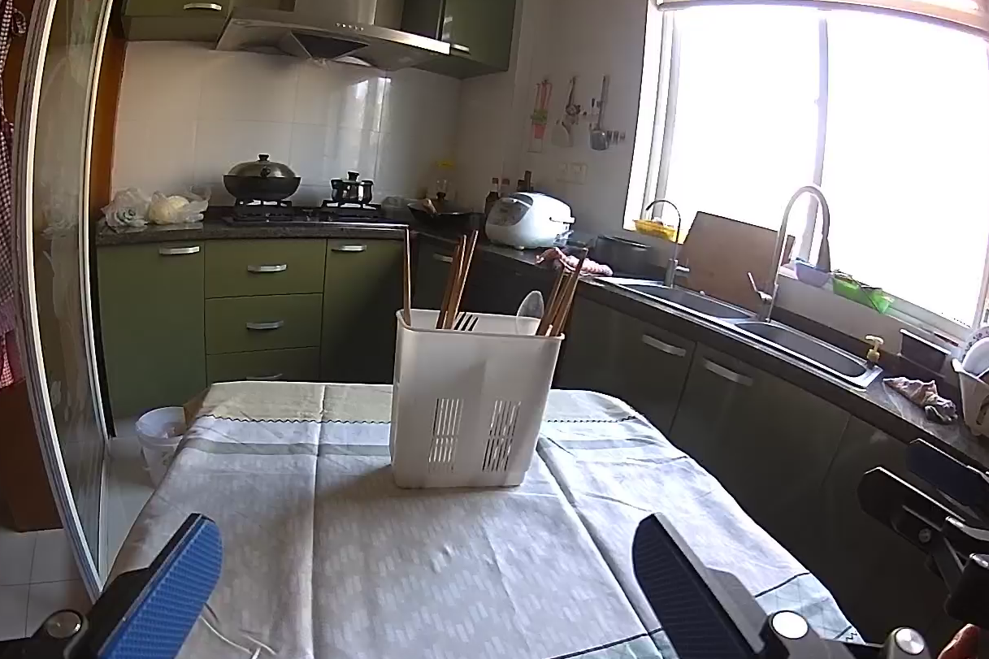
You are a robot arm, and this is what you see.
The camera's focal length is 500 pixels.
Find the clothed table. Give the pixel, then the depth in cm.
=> (430, 580), 35 centimeters
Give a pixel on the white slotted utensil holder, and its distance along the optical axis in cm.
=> (475, 402), 44 centimeters
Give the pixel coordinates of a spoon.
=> (528, 309)
